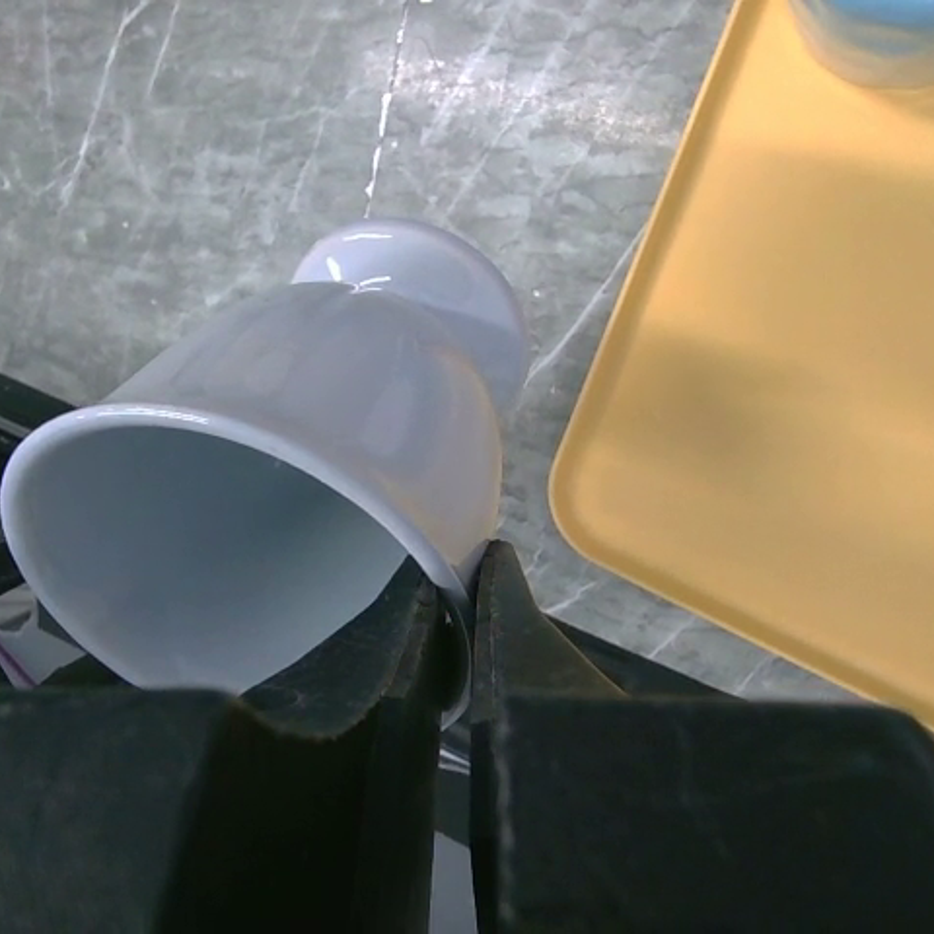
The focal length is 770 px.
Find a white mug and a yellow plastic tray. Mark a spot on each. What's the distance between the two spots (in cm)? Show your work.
White mug: pixel (207, 520), depth: about 16.9 cm
Yellow plastic tray: pixel (833, 438), depth: about 30.5 cm
Difference in the image plane: about 20.1 cm
Depth difference = 30.5 - 16.9 = 13.6 cm
Total distance = sqrt(difference in the image plane^2 + depth difference^2) = sqrt(20.1^2 + 13.6^2) = 24.3 cm
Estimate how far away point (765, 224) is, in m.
0.30
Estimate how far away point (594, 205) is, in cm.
32.2
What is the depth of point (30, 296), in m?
0.46
